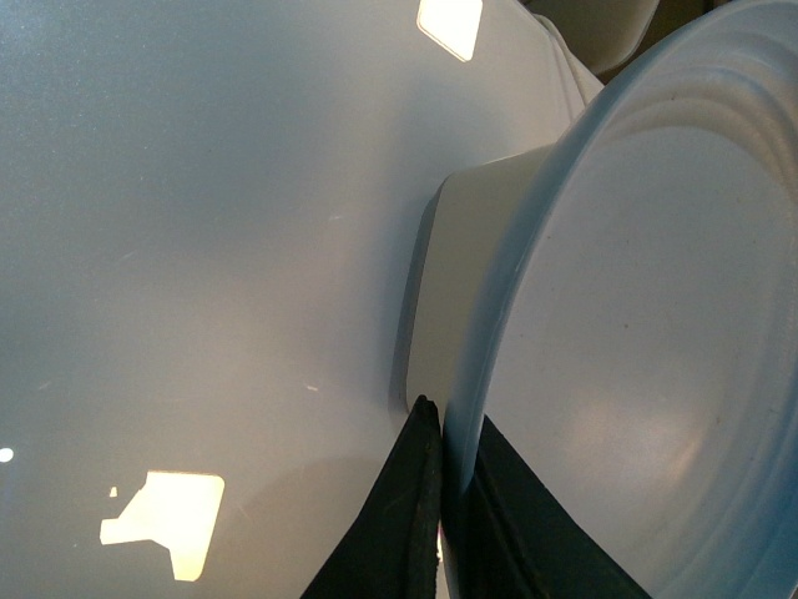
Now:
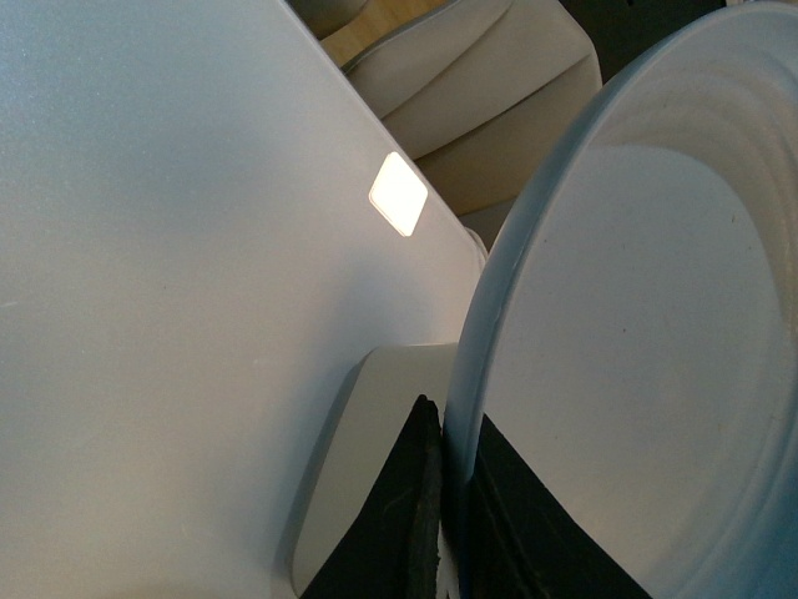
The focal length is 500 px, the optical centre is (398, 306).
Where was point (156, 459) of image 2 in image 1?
[255, 321]
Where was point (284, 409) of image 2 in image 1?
[367, 254]
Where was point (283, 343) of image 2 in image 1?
[351, 186]
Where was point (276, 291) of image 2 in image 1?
[330, 130]
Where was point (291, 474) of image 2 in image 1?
[387, 316]
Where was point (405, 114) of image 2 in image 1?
out of view
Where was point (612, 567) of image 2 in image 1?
on the gripper
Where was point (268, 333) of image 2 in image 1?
[333, 178]
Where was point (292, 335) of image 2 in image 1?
[358, 175]
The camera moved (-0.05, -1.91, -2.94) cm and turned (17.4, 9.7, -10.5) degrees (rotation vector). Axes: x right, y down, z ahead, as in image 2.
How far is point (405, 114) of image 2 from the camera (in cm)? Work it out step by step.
Match in image 1: out of view, so can't triangulate
Estimated depth ≈ 69.9 cm
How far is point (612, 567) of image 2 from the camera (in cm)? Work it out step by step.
Match in image 1: it moves with the camera, so can't triangulate
Estimated depth ≈ 6.1 cm
